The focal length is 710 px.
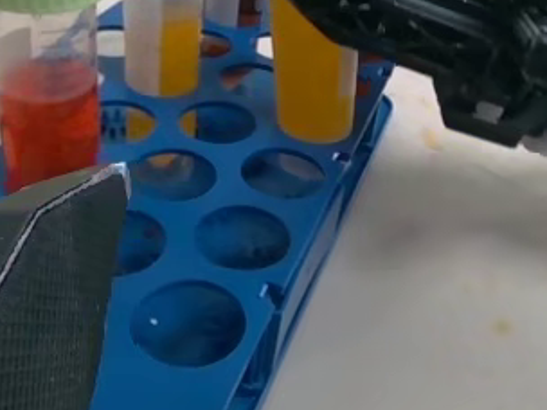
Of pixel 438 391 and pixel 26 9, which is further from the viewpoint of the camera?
pixel 438 391

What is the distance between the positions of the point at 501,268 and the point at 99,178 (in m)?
0.214

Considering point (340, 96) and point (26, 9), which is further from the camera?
point (340, 96)

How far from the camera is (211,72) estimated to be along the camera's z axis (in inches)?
11.23

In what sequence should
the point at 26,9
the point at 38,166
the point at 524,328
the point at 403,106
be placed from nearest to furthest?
1. the point at 26,9
2. the point at 38,166
3. the point at 524,328
4. the point at 403,106

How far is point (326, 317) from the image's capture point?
0.819ft

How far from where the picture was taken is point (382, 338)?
9.62 inches

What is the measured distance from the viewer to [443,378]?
0.233m

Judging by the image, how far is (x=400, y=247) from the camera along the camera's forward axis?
0.280 m

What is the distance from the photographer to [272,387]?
0.226 metres

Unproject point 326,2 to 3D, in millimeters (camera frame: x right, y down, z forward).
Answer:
(17, -64, 218)

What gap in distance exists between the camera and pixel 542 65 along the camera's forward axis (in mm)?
204

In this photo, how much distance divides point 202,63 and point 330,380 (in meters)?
0.136

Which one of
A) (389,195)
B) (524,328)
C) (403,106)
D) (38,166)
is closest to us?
(38,166)

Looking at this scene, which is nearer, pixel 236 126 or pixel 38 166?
pixel 38 166

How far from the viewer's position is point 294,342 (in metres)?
0.240

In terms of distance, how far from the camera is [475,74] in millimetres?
221

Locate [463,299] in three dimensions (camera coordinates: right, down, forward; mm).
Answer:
(69, 34, 261)

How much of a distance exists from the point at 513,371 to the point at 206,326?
10.7 cm

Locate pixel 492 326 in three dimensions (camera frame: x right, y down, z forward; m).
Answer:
(0.077, 0.042, 0.252)

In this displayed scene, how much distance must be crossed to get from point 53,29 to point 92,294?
0.112 meters

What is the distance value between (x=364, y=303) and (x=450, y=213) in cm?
6.7

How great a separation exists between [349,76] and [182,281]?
93 mm
